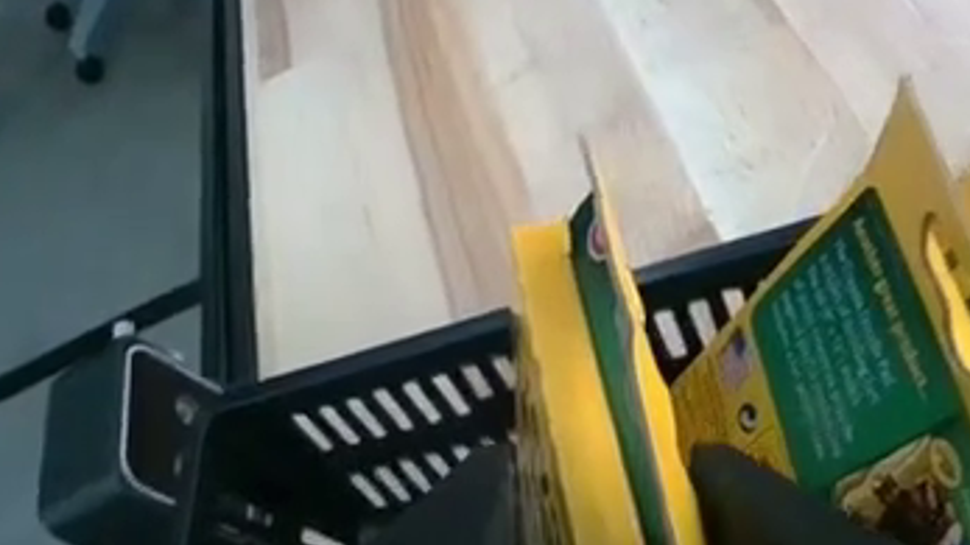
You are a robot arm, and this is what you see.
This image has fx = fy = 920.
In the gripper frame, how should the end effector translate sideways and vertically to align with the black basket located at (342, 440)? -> left by 2.1in, down by 1.5in
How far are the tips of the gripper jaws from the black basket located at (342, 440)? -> 4.4in
